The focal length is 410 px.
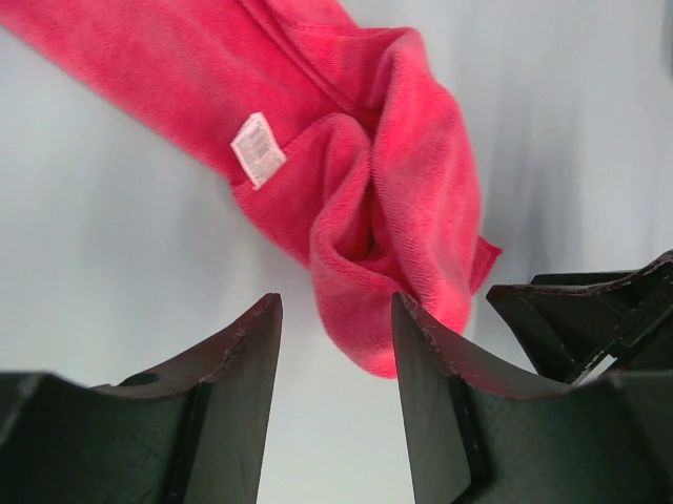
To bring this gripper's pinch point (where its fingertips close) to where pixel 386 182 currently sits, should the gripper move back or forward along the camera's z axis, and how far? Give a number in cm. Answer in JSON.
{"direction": "forward", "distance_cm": 4.2}

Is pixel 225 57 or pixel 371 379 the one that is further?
pixel 371 379

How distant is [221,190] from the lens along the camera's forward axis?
22.9cm

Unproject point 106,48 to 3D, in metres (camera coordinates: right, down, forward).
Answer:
(-0.115, -0.099, 0.203)

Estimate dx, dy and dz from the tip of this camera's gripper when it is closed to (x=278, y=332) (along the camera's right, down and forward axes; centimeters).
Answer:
(-1.9, 1.1, -0.9)

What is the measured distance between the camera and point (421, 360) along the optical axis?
0.326 feet

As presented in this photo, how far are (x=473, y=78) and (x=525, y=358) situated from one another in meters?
0.213

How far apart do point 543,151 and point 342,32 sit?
0.622 feet

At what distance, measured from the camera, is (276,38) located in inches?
8.95

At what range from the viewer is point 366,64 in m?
0.228

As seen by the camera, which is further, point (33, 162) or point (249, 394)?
point (33, 162)

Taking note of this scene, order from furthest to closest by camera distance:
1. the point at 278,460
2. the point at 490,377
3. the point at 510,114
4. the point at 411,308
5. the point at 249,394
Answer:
the point at 510,114, the point at 278,460, the point at 411,308, the point at 249,394, the point at 490,377

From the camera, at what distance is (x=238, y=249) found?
0.763 feet

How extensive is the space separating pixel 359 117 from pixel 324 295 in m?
0.110

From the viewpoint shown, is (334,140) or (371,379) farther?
(371,379)

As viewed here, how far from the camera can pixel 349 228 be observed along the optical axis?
19.4 centimetres

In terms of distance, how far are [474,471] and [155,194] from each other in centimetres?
20.4

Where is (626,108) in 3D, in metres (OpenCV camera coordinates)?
(0.256, -0.123, 0.360)

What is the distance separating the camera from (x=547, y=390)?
0.215 feet

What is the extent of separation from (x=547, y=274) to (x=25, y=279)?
31.6 centimetres

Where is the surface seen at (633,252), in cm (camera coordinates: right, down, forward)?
(26.4, 0.5, 36.1)

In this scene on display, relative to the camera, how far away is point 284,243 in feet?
0.734

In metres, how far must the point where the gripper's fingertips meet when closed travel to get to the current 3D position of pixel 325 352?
0.112

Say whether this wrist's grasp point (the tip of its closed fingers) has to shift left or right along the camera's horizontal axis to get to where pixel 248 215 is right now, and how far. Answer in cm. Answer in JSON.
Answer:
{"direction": "left", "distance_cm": 4.6}

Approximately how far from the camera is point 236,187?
0.215 meters

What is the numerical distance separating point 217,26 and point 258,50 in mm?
24

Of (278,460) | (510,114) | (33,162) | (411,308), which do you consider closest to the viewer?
(411,308)
